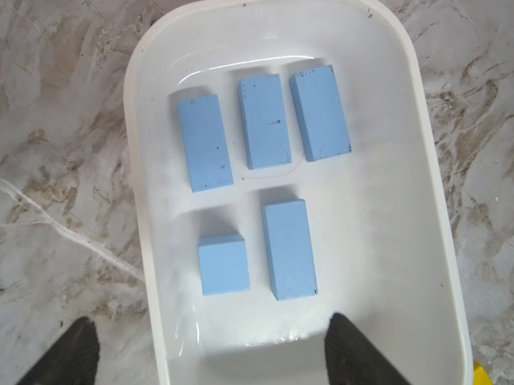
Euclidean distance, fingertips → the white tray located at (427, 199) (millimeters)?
I estimate 147 millimeters.
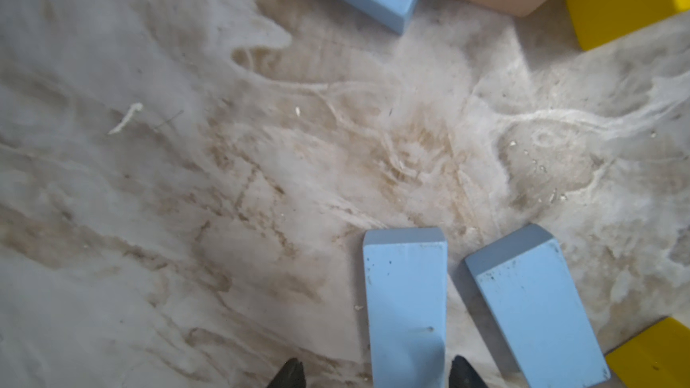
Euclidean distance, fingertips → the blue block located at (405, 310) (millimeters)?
I estimate 21 millimeters.
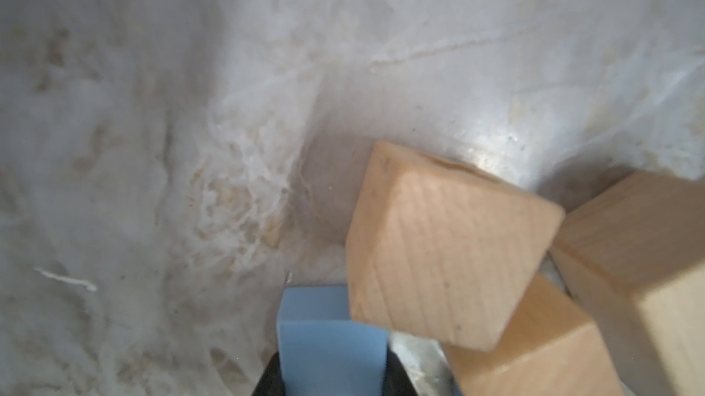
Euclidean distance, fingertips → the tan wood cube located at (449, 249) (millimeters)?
I estimate 66 millimeters.
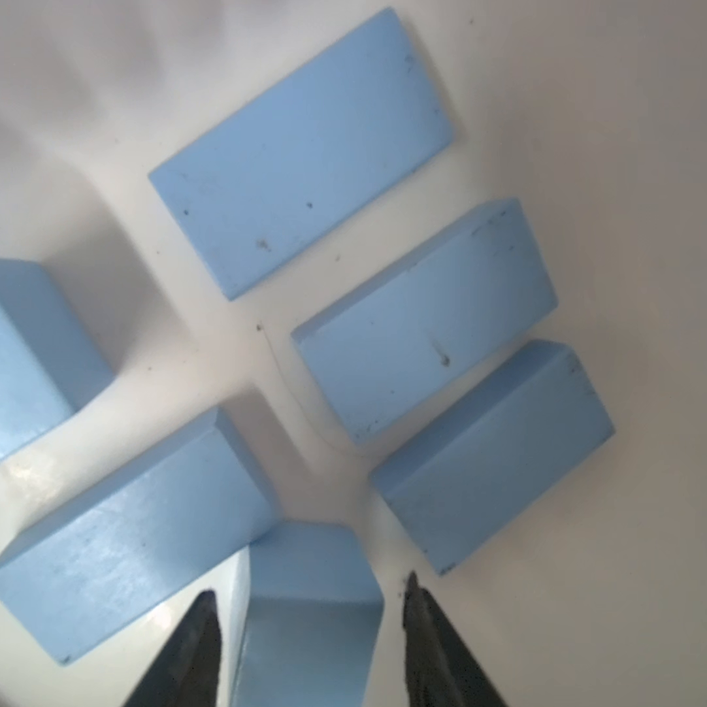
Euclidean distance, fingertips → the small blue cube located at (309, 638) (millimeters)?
I estimate 7 millimeters.
